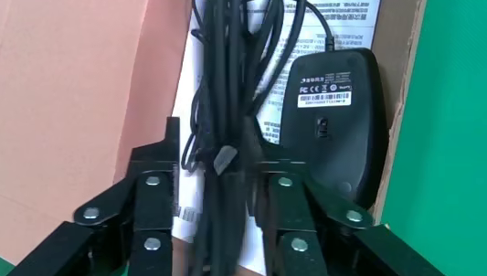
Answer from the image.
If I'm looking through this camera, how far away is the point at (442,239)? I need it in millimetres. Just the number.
219

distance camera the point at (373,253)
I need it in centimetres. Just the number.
10.0

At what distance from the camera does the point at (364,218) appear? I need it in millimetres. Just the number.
113

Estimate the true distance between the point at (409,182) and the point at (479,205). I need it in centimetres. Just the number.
3.2

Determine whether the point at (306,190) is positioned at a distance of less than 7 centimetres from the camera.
No

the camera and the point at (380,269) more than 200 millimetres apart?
No

